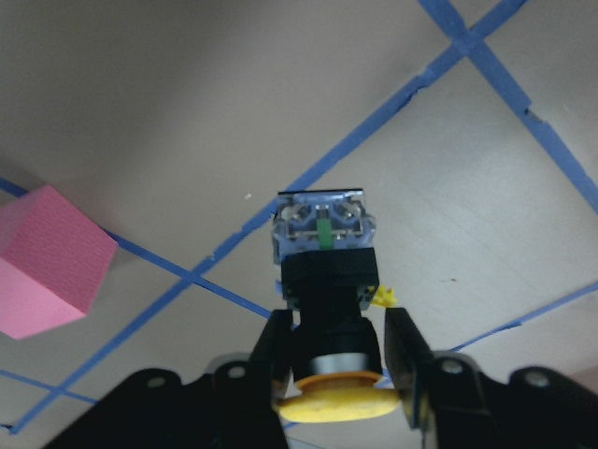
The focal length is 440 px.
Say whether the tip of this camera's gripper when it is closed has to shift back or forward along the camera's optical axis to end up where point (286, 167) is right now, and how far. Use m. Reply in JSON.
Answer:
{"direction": "forward", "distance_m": 0.099}

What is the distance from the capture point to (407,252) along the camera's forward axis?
0.311m

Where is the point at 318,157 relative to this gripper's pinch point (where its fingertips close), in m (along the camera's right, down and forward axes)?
(-0.005, -0.077, 0.095)

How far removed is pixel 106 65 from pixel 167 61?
0.100ft

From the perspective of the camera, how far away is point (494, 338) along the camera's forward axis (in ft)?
1.285

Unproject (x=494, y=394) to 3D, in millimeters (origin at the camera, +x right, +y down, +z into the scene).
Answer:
(45, 41, 104)

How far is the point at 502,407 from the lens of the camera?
10.1 cm

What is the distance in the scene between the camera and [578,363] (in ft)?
1.404

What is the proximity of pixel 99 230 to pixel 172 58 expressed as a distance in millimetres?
133

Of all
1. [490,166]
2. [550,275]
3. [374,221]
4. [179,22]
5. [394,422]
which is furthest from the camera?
[394,422]

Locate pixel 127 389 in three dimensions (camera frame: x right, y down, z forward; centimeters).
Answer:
(-4.2, 3.9, 10.2)

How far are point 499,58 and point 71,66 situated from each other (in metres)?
0.211

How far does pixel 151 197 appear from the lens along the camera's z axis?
27.2 cm

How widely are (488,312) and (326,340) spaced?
276mm

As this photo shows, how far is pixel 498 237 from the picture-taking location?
0.302 metres

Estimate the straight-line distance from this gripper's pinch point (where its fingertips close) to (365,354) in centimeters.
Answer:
2.7

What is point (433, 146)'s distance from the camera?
250 millimetres

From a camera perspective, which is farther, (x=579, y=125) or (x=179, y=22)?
(x=579, y=125)

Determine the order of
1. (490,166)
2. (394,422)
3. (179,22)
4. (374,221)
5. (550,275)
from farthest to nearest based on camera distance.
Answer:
(394,422), (550,275), (490,166), (179,22), (374,221)

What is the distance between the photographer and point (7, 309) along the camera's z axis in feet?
0.815

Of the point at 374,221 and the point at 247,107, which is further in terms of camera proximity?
the point at 247,107

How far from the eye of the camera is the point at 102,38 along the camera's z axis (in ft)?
0.674

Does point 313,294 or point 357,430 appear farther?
point 357,430

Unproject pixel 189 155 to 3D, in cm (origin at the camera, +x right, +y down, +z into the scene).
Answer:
(-6.7, -3.9, 25.1)

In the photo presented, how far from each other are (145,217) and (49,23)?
0.122 m

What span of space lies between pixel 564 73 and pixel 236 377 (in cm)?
21.9

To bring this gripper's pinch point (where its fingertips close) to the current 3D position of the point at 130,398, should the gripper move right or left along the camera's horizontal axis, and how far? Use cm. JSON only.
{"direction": "left", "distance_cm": 5.1}
